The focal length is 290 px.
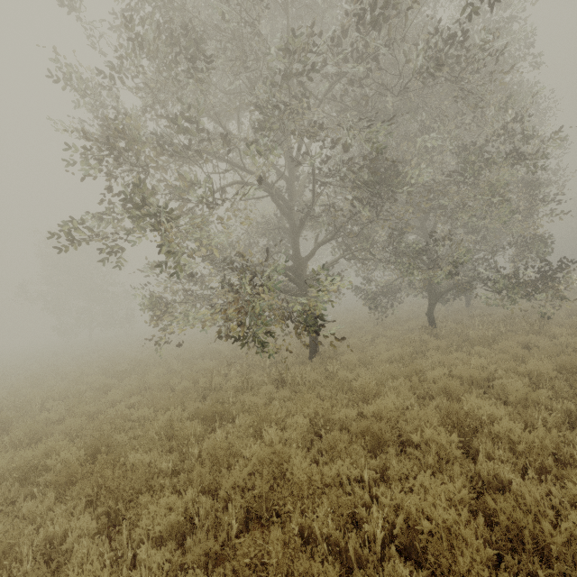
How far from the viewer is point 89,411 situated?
8336mm

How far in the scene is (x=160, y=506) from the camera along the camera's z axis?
12.1 feet

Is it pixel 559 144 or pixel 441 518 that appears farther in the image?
pixel 559 144

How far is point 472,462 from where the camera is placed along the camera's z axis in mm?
4477

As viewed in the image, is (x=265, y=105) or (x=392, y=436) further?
(x=265, y=105)

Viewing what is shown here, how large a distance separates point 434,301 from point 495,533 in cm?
1145

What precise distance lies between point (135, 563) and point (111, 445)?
2.60 metres

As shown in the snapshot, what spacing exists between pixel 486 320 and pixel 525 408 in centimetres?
964

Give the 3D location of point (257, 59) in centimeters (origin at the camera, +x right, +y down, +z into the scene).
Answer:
(-84, -620, 782)

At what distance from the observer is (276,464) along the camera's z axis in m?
4.23

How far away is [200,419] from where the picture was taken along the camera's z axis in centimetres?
644

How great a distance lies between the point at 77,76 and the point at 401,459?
1051cm

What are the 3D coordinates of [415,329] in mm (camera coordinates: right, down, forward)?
(6565, 2126, 14953)

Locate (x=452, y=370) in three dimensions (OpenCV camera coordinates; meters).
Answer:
(4.45, 2.24, 7.84)

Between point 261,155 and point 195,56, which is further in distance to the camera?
point 195,56

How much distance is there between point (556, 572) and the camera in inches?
97.8

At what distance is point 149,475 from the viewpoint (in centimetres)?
488

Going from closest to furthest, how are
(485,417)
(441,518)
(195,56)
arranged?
(441,518), (485,417), (195,56)

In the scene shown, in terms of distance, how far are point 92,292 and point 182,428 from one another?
32.6 metres

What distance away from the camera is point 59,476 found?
4.57 meters

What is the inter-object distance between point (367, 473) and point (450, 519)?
150 centimetres

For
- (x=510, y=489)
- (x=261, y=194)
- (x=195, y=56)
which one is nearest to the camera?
(x=510, y=489)

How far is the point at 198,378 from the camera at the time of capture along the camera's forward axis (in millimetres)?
9773
